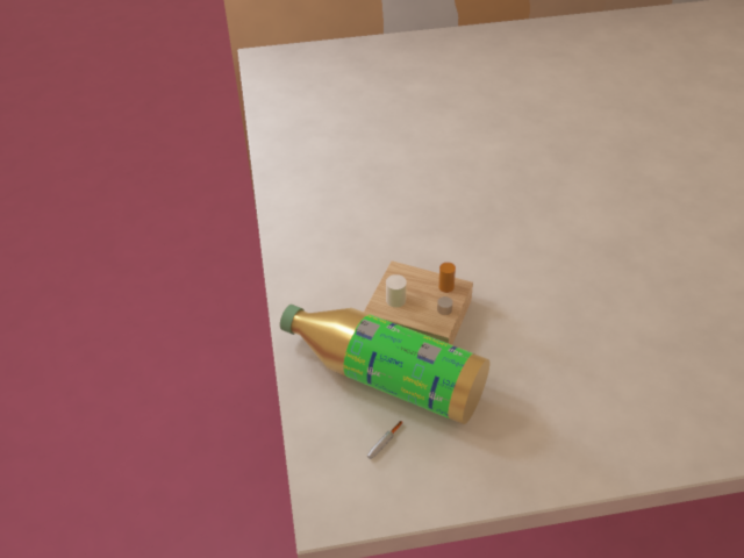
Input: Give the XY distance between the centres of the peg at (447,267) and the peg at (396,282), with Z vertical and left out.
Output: About 0.059 m
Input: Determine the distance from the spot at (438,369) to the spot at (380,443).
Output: About 0.093 m
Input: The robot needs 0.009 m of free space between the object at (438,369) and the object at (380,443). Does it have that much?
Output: Yes
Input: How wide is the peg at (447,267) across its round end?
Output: About 0.018 m
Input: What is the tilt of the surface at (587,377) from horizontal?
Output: About 0 degrees
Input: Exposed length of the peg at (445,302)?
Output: About 0.012 m
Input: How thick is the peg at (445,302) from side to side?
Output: About 0.016 m
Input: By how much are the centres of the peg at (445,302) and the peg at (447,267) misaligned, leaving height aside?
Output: About 0.034 m
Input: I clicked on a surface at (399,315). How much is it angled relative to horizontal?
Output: About 0 degrees
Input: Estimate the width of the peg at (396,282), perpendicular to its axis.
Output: About 0.022 m
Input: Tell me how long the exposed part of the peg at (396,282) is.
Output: About 0.028 m
